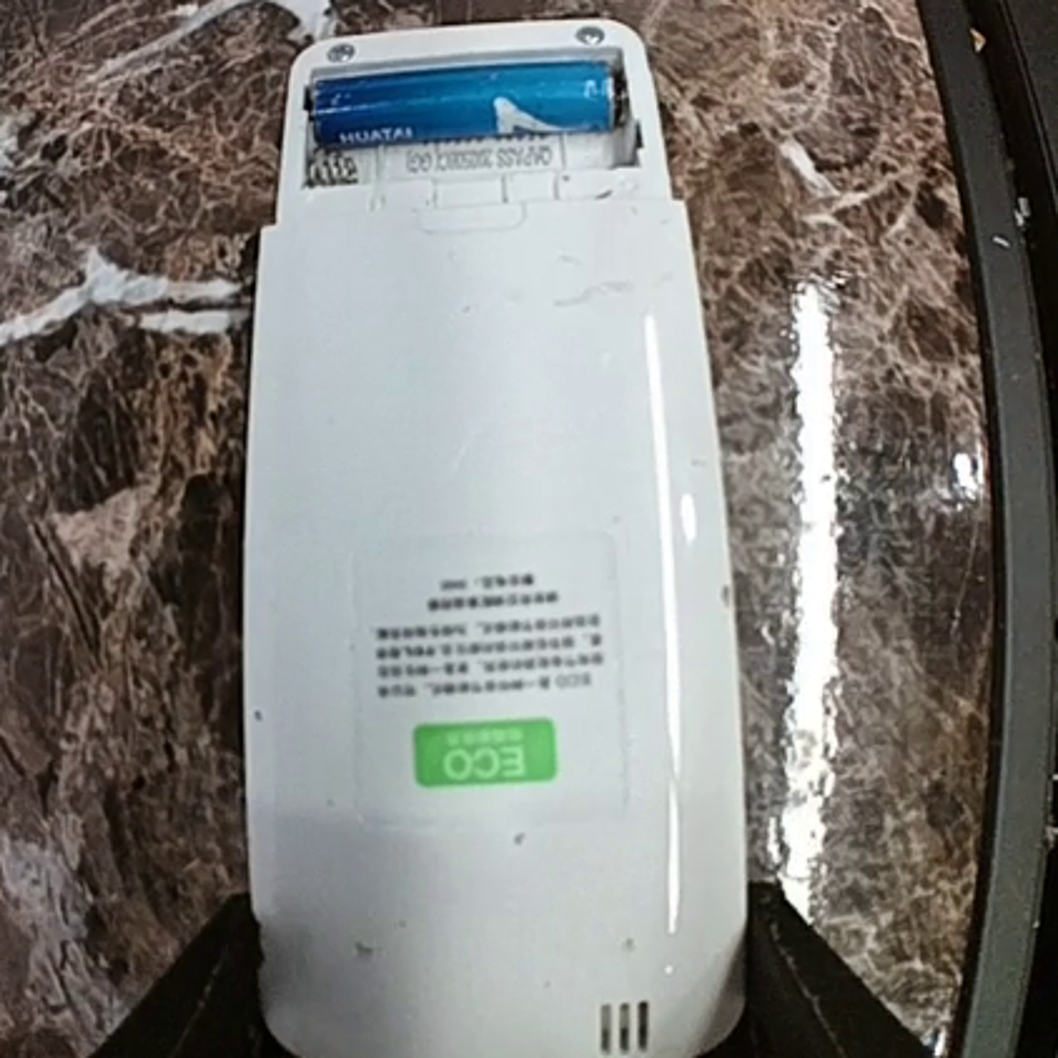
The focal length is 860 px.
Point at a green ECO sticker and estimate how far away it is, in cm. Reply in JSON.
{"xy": [515, 750], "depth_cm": 8.6}
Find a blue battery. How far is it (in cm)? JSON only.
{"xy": [502, 99], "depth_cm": 11.0}
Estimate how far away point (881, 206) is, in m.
0.117
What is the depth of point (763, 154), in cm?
12.0
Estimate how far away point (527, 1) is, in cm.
13.1
